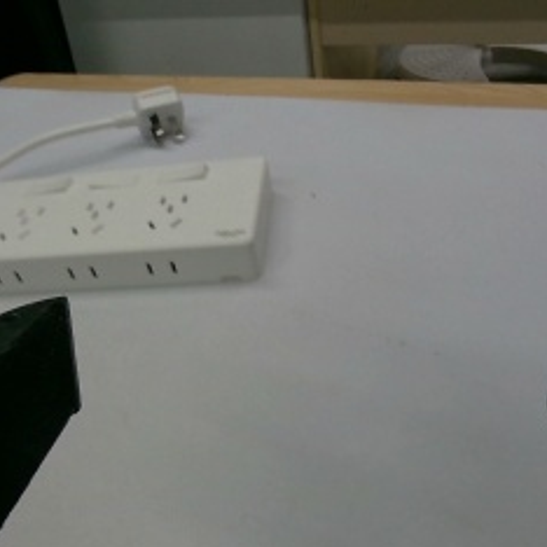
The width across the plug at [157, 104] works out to 3.6 centimeters.
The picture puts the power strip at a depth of 26.5 centimeters.
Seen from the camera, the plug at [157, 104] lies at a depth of 38.2 centimeters.
